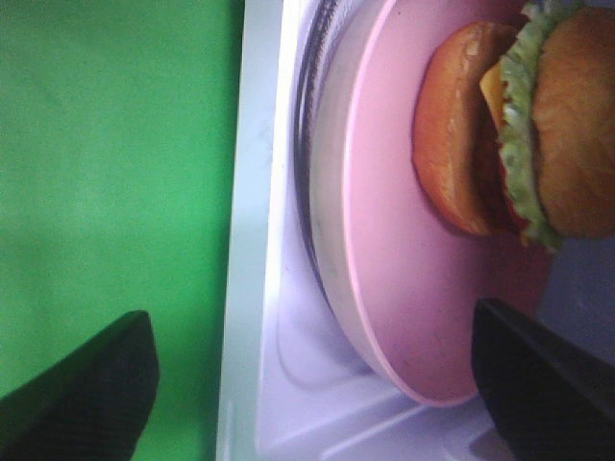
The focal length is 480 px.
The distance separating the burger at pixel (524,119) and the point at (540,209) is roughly 42 mm.
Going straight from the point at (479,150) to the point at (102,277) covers 183 mm.
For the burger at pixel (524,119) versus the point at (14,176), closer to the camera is the point at (14,176).
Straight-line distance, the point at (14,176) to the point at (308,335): 138 mm.
